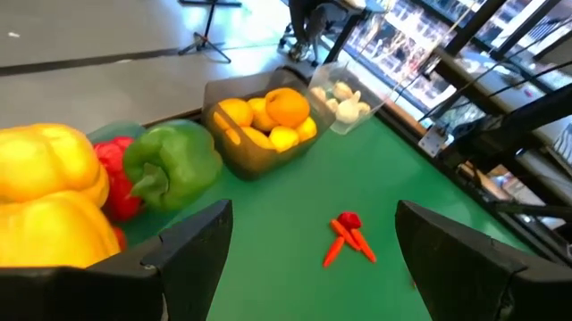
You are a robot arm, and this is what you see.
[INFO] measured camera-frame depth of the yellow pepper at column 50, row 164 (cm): 20.0
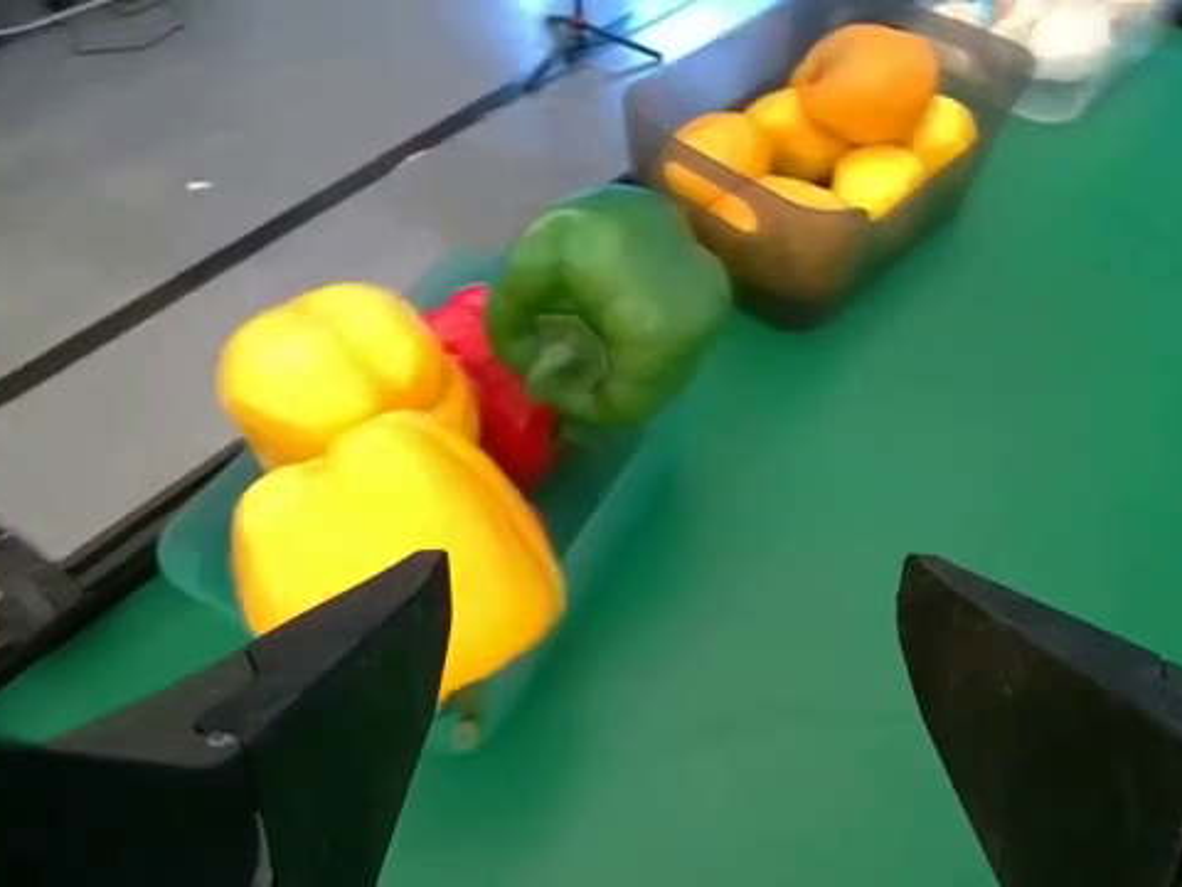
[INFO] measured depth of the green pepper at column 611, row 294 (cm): 24.5
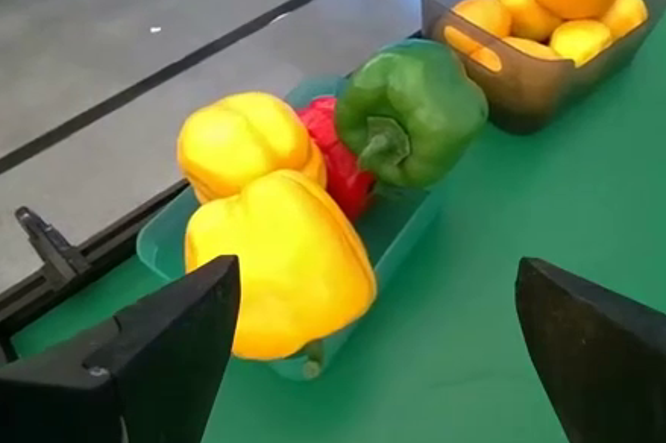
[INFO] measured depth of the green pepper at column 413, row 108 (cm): 24.6
